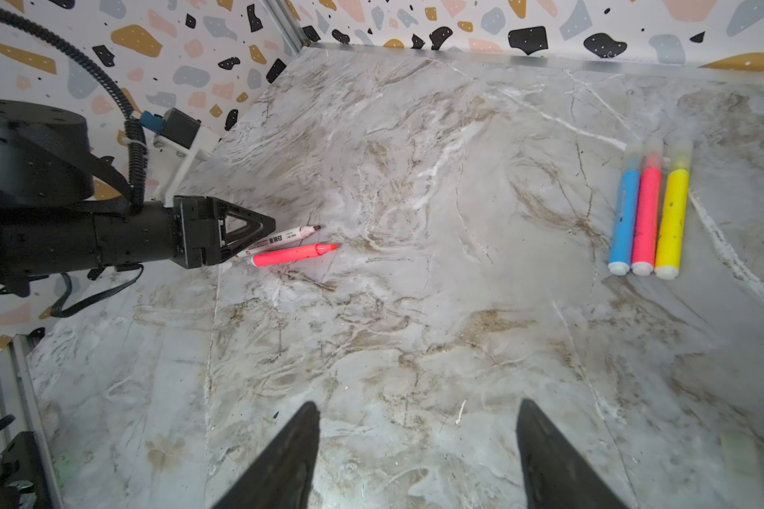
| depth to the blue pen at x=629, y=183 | 27.9cm. |
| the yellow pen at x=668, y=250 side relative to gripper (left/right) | Right. |
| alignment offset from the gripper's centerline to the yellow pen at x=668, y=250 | Right 20.3cm; down 2.6cm. |
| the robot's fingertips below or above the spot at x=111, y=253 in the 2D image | Below. |
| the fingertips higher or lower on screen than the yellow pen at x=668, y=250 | Lower. |
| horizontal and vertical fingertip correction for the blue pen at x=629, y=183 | Right 19.8cm; up 0.8cm. |
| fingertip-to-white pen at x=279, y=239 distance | 34.8cm. |
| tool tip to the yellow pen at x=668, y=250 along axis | 14.9cm. |
